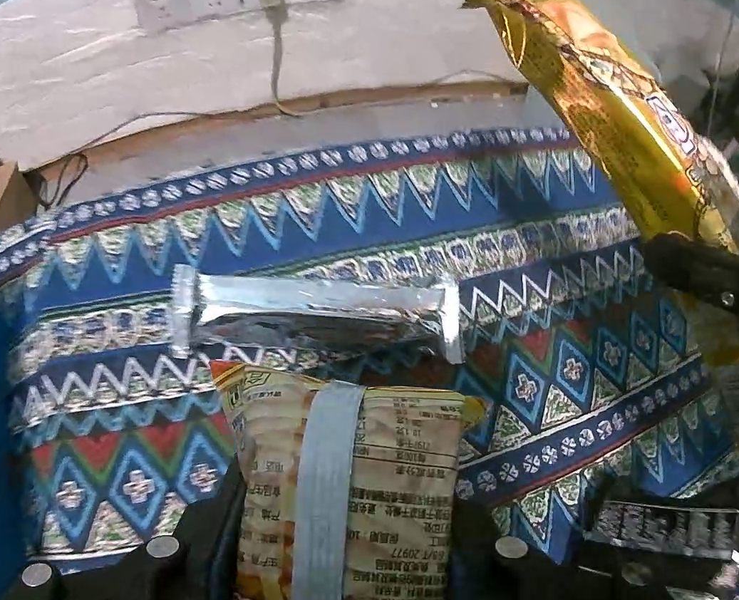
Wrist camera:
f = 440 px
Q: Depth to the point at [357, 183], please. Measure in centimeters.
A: It's 26 cm away.
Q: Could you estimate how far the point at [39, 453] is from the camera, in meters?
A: Maybe 0.17 m.
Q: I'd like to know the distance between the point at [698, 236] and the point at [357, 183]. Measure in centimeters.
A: It's about 19 cm.
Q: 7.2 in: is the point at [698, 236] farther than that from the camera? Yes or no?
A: No.
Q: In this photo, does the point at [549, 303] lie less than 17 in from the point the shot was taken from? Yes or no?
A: Yes.
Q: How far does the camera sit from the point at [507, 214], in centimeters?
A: Estimated at 28 cm.
